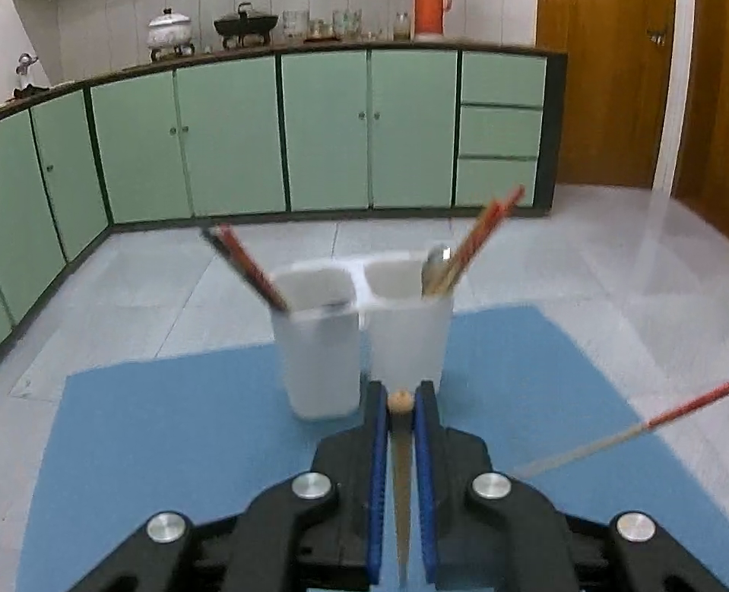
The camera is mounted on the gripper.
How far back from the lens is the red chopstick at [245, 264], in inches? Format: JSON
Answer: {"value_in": 11.5}
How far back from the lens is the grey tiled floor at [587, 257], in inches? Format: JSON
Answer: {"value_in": 67.3}
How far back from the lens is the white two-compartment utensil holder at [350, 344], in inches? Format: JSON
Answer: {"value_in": 14.5}
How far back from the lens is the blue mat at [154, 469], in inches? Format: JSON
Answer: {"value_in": 14.0}
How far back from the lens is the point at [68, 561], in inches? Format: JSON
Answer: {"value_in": 10.5}
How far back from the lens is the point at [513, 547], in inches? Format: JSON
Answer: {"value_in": 2.4}
